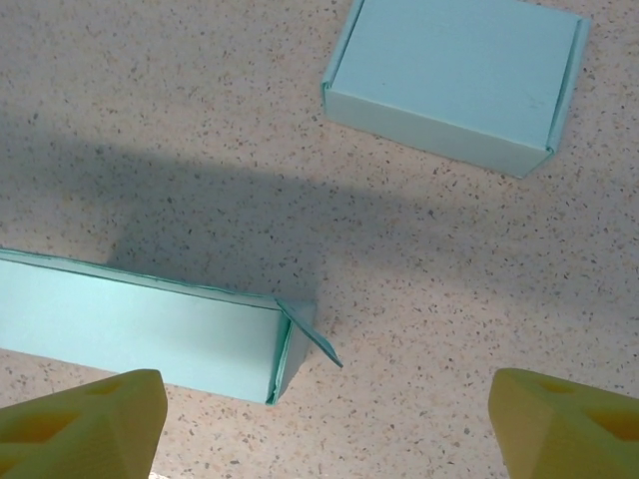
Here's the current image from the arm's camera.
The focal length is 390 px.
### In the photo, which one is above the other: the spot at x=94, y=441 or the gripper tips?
the gripper tips

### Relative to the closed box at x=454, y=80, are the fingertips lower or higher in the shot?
lower

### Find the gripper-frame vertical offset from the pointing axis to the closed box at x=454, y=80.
up by 5.6 centimetres

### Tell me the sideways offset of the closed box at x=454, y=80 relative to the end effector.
right by 8.4 centimetres

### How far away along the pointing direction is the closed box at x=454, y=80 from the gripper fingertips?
20.4 centimetres

